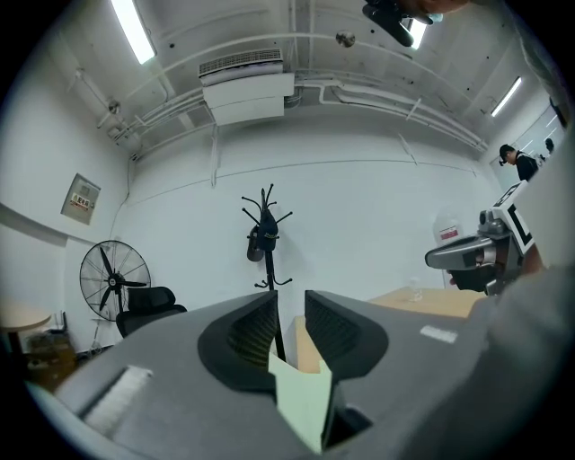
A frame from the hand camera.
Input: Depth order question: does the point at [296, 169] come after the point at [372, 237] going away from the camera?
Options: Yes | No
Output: Yes
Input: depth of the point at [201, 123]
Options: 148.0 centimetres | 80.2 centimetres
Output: 148.0 centimetres
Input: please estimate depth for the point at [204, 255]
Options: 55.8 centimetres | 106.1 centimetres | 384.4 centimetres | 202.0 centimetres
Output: 106.1 centimetres
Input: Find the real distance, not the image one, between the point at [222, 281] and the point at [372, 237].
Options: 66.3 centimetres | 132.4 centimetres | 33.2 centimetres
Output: 132.4 centimetres
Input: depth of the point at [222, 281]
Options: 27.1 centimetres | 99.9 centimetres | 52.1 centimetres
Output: 99.9 centimetres
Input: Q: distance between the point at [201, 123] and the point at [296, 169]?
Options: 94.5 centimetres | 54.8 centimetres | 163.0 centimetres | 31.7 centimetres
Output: 163.0 centimetres
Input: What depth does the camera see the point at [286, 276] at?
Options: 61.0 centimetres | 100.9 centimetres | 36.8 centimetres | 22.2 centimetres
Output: 100.9 centimetres
